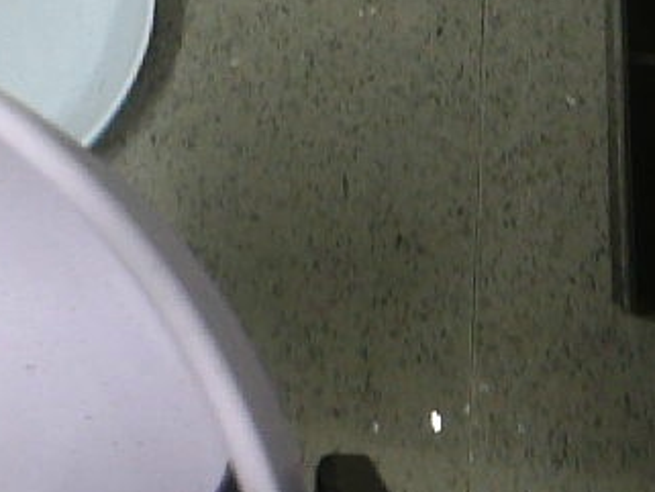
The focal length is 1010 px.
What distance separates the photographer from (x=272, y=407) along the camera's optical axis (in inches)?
4.09

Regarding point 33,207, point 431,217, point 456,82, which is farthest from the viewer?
point 456,82

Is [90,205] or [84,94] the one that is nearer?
[90,205]

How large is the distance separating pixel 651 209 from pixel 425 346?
4.23 inches

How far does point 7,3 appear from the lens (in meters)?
0.43

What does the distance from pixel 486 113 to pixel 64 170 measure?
13.66 inches

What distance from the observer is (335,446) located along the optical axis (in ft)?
1.21

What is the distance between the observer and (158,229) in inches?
4.10

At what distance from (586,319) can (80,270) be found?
0.942 feet

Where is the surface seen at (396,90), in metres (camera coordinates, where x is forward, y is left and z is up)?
(0.435, -0.030, 0.066)

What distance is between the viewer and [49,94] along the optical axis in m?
0.42

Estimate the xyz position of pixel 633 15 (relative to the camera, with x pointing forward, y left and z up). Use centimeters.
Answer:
(44.8, -13.3, 10.0)

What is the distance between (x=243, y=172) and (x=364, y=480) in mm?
317

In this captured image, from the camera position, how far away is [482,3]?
0.46 metres

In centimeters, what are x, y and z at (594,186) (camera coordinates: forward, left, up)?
(41.6, -10.9, 2.4)

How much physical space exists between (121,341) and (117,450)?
0.02m

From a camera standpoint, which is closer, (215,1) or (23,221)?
(23,221)

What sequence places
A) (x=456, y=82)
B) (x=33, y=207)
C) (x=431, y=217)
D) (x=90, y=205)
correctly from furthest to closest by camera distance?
(x=456, y=82) > (x=431, y=217) > (x=33, y=207) > (x=90, y=205)

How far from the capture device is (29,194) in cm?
13.5

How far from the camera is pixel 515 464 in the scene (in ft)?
1.21

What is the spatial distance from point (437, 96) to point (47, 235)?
1.027 feet

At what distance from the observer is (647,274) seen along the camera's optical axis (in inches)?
15.60

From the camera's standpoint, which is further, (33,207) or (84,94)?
(84,94)
